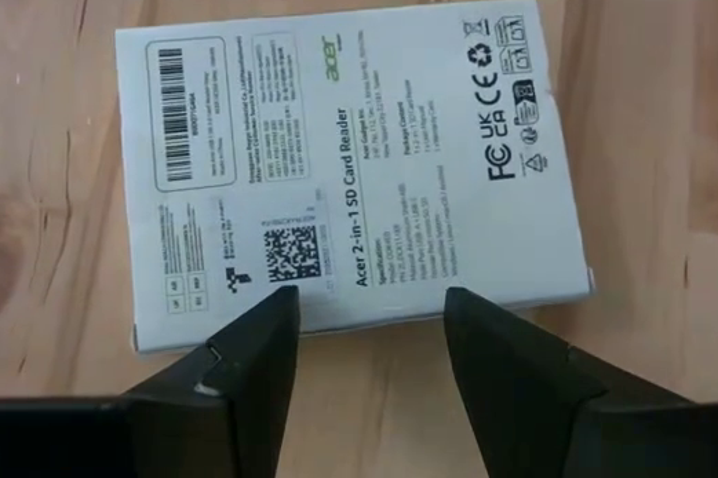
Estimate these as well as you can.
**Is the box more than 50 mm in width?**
yes

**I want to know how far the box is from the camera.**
about 107 mm

